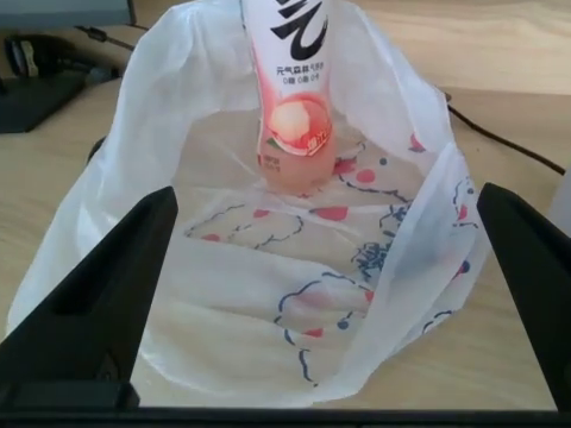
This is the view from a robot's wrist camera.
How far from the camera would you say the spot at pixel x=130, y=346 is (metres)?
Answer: 0.091 metres.
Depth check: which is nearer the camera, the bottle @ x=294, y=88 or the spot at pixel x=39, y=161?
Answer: The bottle @ x=294, y=88.
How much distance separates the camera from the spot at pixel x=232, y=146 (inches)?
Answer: 14.9 inches.
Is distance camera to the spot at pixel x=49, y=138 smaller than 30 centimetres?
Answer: No.
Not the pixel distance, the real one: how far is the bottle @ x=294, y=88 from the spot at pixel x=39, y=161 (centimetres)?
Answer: 30.4 centimetres.
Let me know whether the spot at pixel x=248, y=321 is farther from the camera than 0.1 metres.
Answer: Yes.
